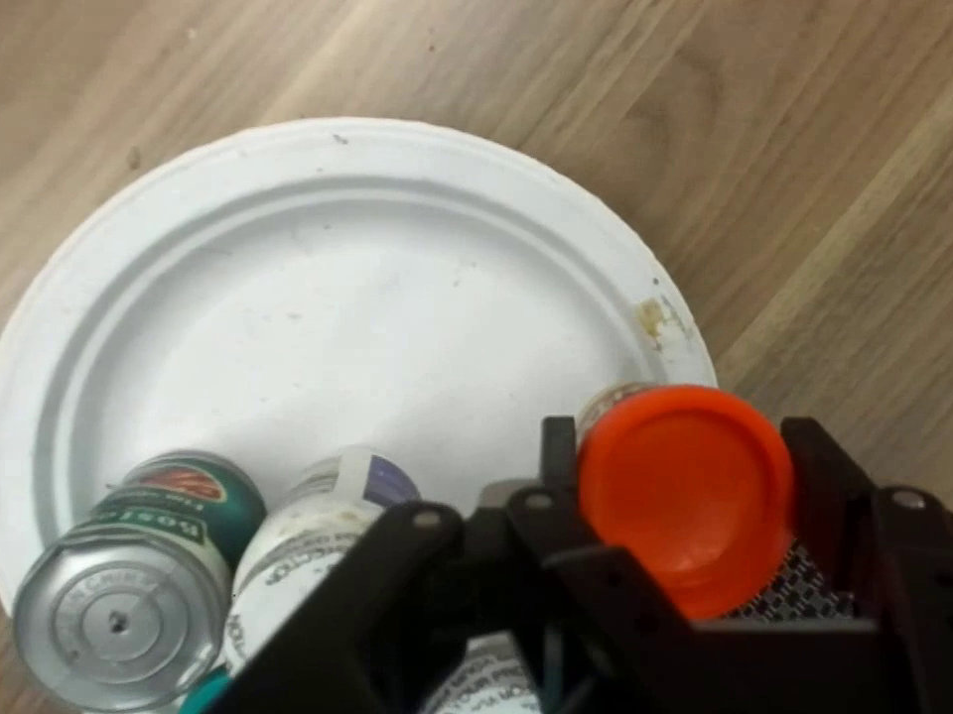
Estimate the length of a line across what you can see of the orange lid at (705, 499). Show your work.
Real span ≈ 4.9 cm
Endpoints: (609, 411), (778, 565)
Span in the image = √((778 − 609)² + (565 − 411)²) = 229 px
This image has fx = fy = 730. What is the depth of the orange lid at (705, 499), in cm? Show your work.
Distance from the camera = focal length × real span / span in the image = 730 × 4.9 / 229 = 15.6 cm
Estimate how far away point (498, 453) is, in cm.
23.8
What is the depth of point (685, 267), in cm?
23.8
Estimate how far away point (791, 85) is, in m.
0.234
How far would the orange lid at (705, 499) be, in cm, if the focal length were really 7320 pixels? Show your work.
Distance from the camera = focal length × real span / span in the image = 7320 × 4.9 / 229 = 156.6 cm
